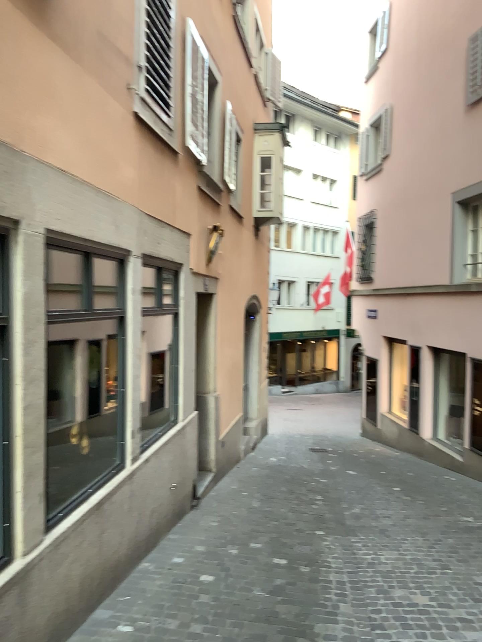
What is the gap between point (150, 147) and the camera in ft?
14.6

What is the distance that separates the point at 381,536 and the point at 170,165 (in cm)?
394

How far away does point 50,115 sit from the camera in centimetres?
286

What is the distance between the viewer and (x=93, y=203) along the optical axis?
3.43 m

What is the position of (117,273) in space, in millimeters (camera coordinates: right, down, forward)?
(-921, -340, 3998)

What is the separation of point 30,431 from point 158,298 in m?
2.20

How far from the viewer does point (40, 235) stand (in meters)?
2.77

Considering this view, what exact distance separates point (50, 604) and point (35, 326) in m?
1.52

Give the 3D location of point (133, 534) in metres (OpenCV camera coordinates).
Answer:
(-0.84, 1.66, 4.15)

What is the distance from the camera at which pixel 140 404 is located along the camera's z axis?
444 centimetres

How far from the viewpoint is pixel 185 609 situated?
3.56 m

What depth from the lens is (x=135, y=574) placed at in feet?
13.3

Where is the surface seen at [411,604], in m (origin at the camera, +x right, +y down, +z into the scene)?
(1.19, 2.00, 3.76)

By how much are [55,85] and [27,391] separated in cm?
164

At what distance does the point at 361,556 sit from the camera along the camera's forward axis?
4543mm

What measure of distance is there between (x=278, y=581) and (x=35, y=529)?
2.05 meters

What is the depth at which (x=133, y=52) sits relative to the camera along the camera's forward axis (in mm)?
4027

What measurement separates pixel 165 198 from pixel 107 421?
205cm
